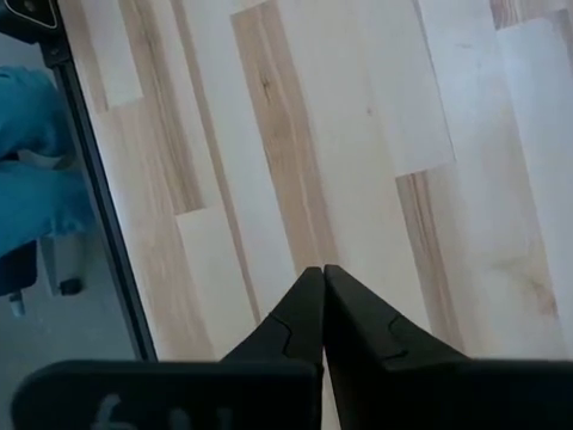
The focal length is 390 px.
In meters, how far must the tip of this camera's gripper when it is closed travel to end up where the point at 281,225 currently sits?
0.199

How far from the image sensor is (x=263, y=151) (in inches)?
11.99

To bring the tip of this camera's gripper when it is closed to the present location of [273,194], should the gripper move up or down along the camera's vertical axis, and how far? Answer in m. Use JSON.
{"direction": "up", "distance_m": 0.036}

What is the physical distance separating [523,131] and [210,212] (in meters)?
0.237

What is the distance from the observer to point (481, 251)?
0.279m

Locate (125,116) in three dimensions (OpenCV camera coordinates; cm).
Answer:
(-13.5, -8.3, 32.5)

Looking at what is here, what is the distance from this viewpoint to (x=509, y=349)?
0.282 meters

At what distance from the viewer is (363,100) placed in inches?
11.25

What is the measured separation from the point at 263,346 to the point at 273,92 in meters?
0.262

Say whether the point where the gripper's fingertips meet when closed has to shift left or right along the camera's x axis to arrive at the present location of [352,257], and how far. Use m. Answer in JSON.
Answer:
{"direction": "right", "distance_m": 0.041}

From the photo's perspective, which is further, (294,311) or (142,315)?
(142,315)

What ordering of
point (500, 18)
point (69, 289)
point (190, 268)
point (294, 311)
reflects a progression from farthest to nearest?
point (69, 289) > point (190, 268) > point (500, 18) > point (294, 311)

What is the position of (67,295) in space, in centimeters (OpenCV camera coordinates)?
(-73.0, 26.8, 127.5)

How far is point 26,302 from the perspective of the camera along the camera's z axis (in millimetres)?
1333

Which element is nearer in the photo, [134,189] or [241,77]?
[241,77]

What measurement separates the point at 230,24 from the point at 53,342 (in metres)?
1.414

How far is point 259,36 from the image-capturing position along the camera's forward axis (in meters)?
0.296

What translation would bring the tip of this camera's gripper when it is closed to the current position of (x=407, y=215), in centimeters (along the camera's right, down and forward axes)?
(8.0, -1.9, 17.8)

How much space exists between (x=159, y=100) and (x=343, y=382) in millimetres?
294

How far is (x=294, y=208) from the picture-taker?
30.4 centimetres

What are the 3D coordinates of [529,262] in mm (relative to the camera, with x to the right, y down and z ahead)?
(172, 33, 273)

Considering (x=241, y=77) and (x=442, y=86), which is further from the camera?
(x=241, y=77)

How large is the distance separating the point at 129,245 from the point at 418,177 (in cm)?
24.5

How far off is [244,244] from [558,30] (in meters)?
0.266

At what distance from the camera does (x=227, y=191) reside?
31.4 centimetres

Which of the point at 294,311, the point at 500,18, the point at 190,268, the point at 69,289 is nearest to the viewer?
the point at 294,311

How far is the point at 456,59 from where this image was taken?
0.886ft
